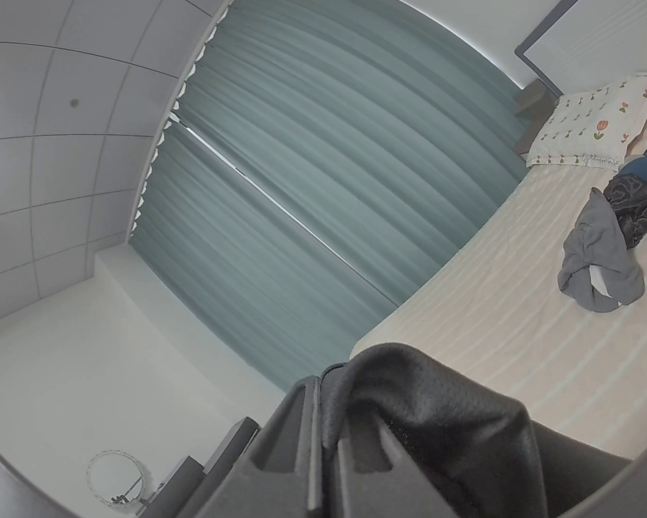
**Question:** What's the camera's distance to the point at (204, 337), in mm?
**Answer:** ~2380 mm

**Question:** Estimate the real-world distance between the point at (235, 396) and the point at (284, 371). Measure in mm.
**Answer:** ~544 mm

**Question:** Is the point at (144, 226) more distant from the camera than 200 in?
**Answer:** nope

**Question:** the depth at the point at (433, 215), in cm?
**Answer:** ~153.6 cm

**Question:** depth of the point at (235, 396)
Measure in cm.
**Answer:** ~215.1 cm

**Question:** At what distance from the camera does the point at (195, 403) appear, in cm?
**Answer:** ~209.5 cm

